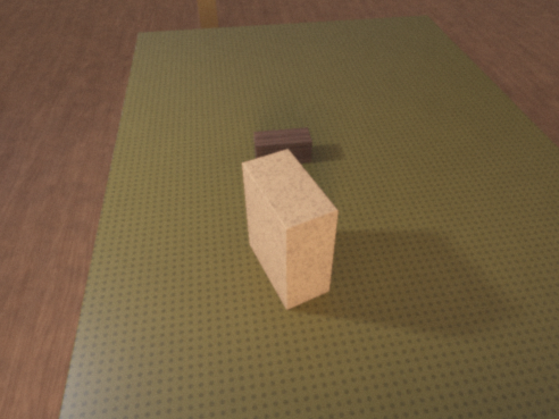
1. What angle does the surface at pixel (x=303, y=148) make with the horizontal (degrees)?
89
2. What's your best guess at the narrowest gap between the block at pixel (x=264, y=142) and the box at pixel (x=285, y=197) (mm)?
153
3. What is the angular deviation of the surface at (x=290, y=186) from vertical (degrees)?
90
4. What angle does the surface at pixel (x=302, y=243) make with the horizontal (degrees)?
90
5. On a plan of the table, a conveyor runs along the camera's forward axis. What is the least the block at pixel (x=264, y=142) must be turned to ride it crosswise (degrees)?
7
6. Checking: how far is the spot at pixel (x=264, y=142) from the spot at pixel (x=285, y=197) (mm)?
270
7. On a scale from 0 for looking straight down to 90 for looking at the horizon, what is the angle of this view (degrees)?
44
